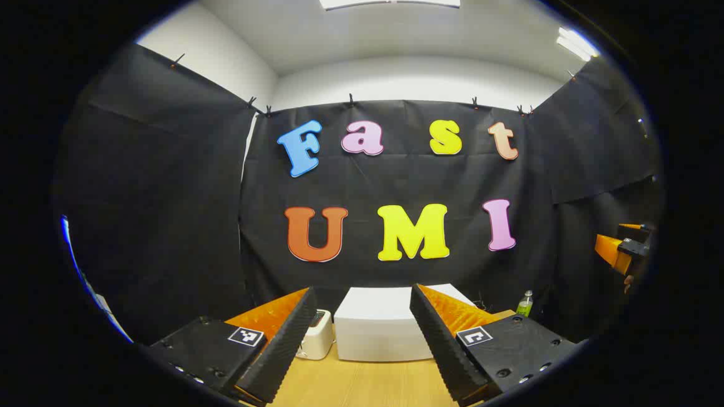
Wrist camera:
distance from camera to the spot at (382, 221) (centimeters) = 90.1
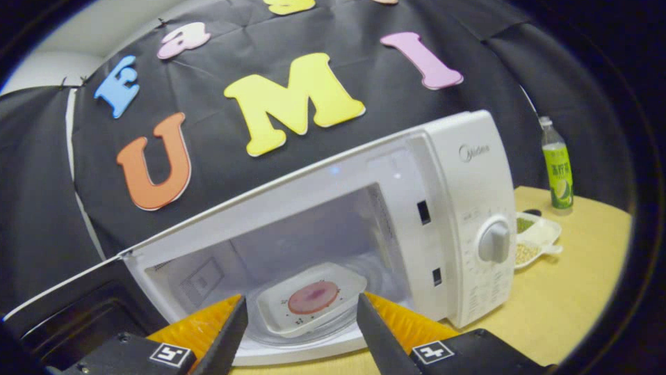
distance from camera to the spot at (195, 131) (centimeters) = 55.7
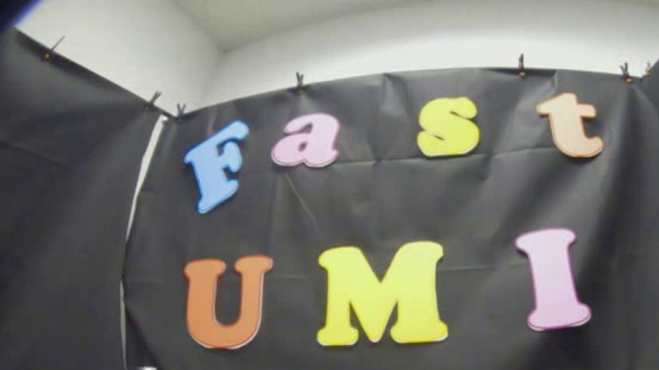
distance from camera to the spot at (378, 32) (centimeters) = 205.5
